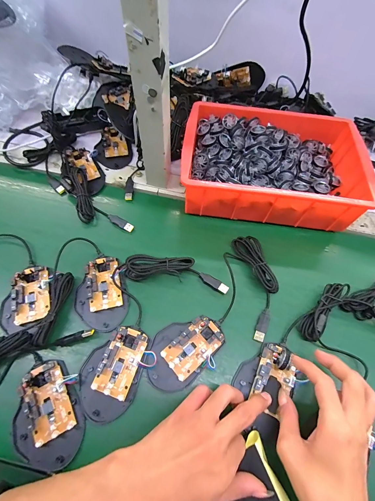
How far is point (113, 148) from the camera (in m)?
0.483
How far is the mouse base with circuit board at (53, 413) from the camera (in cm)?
28.8
